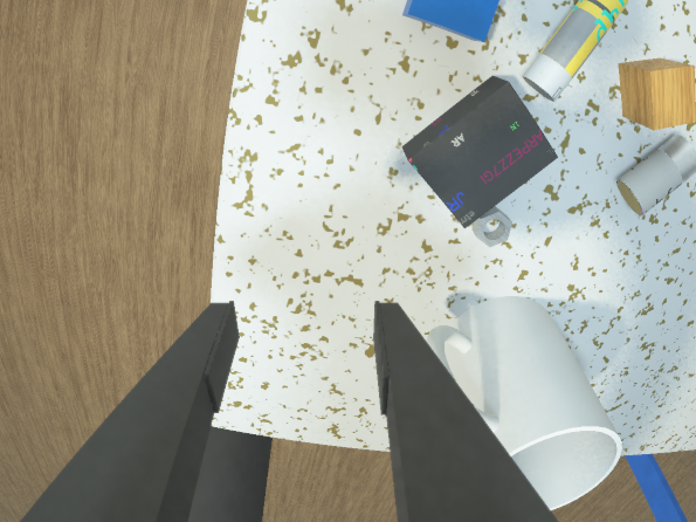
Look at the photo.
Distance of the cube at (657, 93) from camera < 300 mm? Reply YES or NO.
YES
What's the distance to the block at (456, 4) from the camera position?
175 mm
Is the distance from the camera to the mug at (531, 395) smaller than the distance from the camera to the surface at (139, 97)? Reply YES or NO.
YES
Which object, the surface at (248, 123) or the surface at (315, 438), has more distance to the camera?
the surface at (315, 438)
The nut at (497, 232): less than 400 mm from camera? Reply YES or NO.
YES
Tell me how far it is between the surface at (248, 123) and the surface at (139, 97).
1068 mm
